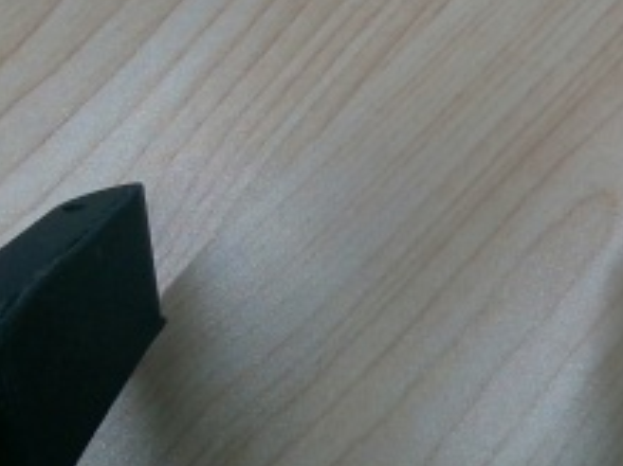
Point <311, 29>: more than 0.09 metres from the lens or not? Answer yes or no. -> Yes
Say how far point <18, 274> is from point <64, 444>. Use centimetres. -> 2.0 centimetres
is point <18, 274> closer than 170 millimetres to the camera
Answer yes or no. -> Yes
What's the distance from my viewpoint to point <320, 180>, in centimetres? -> 11.0 centimetres
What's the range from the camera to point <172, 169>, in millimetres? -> 113 millimetres
